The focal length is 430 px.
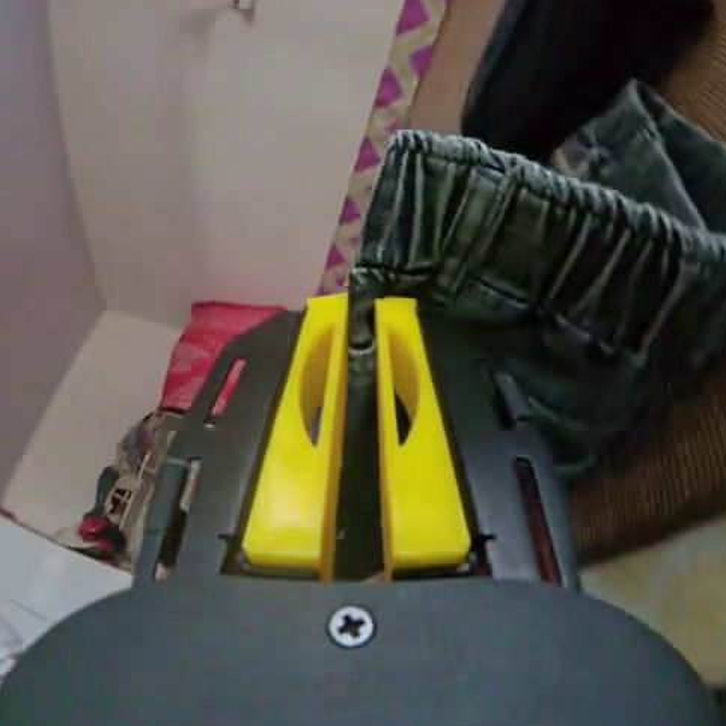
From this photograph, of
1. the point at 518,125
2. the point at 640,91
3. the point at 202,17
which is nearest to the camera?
the point at 640,91

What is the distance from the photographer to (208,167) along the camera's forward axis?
8.524ft

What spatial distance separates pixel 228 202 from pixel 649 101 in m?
2.996

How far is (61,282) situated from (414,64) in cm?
324.3

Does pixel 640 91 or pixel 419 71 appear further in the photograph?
pixel 419 71

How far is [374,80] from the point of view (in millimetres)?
2009

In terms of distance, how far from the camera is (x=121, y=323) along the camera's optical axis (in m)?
4.023

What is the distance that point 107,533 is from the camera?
8.977ft

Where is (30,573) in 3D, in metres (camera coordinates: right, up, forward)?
(-2.340, -1.593, 2.358)

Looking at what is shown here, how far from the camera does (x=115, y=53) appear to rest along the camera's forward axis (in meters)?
1.888

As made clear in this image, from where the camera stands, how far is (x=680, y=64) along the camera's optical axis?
0.234m

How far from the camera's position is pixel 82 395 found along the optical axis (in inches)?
136.50

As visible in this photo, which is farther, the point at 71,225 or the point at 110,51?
the point at 71,225

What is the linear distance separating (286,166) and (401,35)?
3.687 ft

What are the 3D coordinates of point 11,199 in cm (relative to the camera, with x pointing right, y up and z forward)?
(-241.8, 101.6, 219.1)

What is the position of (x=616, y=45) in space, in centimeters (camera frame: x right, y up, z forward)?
(22.4, 26.5, 26.4)

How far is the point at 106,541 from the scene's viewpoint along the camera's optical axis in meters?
2.694

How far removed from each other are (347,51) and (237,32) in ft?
2.052

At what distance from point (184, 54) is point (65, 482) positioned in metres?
3.303

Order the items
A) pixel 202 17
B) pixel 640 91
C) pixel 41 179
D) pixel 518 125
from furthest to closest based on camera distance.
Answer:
pixel 41 179 > pixel 202 17 > pixel 518 125 > pixel 640 91

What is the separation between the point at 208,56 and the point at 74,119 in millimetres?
1202

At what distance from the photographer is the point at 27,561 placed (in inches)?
94.54

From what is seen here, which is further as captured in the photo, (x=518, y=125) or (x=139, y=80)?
(x=139, y=80)
